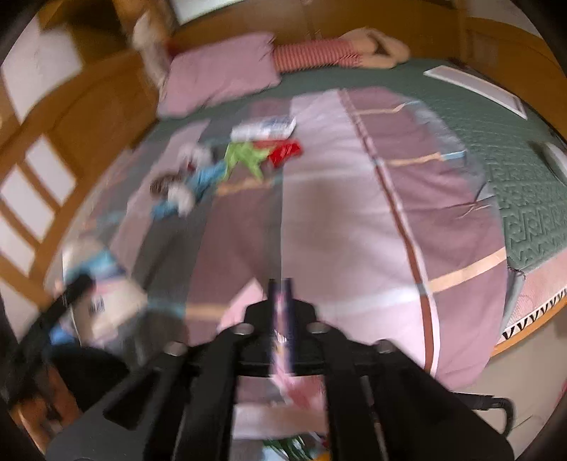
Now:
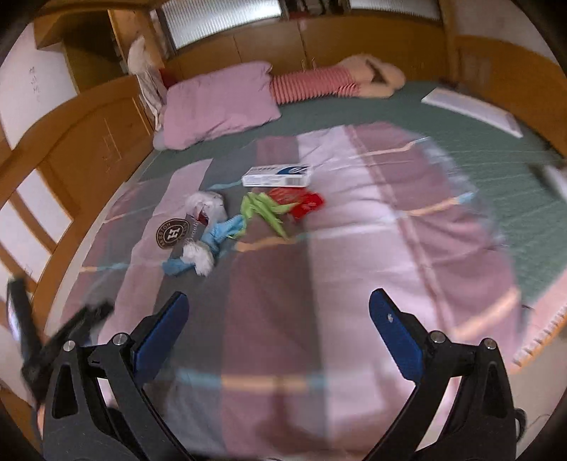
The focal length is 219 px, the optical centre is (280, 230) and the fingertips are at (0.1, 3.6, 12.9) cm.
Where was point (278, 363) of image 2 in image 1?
[237, 291]
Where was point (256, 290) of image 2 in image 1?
[228, 228]
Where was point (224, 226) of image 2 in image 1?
[208, 173]
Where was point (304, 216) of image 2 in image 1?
[283, 164]
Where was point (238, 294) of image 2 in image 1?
[212, 231]
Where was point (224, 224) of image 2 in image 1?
[208, 171]
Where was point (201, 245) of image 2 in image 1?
[184, 187]
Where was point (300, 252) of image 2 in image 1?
[273, 193]
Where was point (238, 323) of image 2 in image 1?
[208, 257]
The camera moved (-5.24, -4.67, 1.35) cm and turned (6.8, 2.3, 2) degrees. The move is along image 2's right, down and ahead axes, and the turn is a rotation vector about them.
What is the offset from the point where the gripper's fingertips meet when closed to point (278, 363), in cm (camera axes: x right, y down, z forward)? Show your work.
Same point in image 1: (237, 291)
Lens distortion: noticeable, but triangulation still works here
With the camera's turn undone = (237, 291) rotated by (-6.8, -2.3, -2) degrees = (228, 323)
Disparity in x = 228 - 278 = -50 px
Pixels from centre = 228 - 280 = -52 px
Depth = (focal length · move right - pixels from centre · move ahead) / disparity = (219 · (-5.24) - (-52) · 1.35) / (-50) = (-1147.56 - (-70.2)) / (-50) = -1077.36 / (-50) = 21.5 cm
Right of the camera ≈ -0.3 cm
Down from the camera ≈ 15.1 cm
From the fingertips = (right, down, depth) - fingertips = (-0.3, 15.1, 21.5) - (0.1, 3.6, 12.9) = (-0.4, 11.5, 8.6) cm
Between the fingers? no
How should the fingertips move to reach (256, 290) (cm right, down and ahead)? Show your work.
Same point in image 1: (228, 228)
Lens distortion: small
With the camera's turn undone = (228, 228) rotated by (-6.8, -2.3, -2) degrees = (219, 256)
Disparity in x = 219 - 256 = -37 px
Pixels from centre = 219 - 280 = -61 px
Depth = (focal length · move right - pixels from centre · move ahead) / disparity = (219 · (-5.24) - (-61) · 1.35) / (-37) = (-1147.56 - (-82.35)) / (-37) = -1065.21 / (-37) = 28.8 cm
Right of the camera ≈ -3.3 cm
Down from the camera ≈ 8.3 cm
From the fingertips = (right, down, depth) - fingertips = (-3.3, 8.3, 28.8) - (0.1, 3.6, 12.9) = (-3.4, 4.7, 15.9) cm
Between the fingers? no
